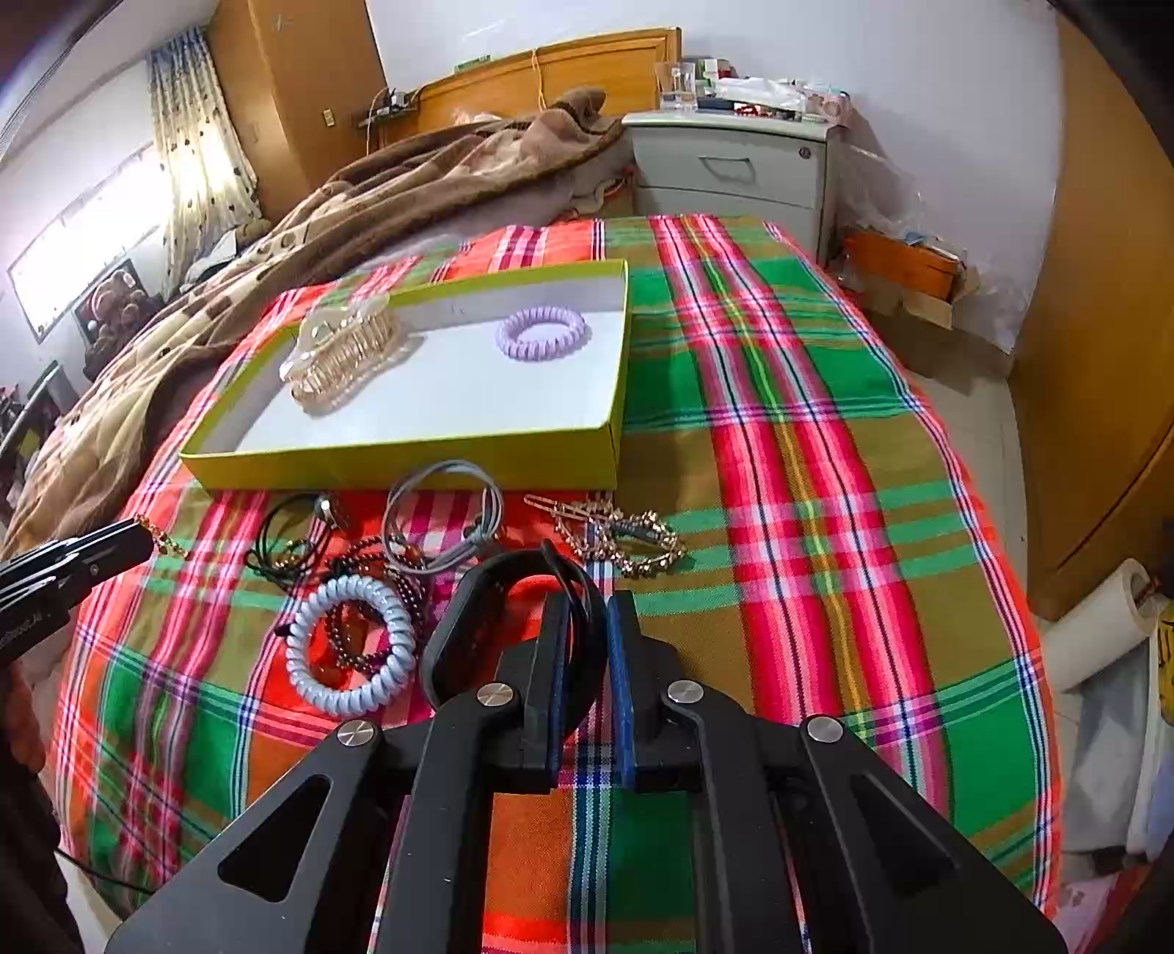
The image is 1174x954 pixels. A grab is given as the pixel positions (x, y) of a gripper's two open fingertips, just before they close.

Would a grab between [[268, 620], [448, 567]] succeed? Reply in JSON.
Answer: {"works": false, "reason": "slips"}

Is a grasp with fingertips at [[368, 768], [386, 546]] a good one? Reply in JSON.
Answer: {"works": false, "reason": "blocked"}

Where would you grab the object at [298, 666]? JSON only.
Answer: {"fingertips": [[294, 743], [426, 561]]}

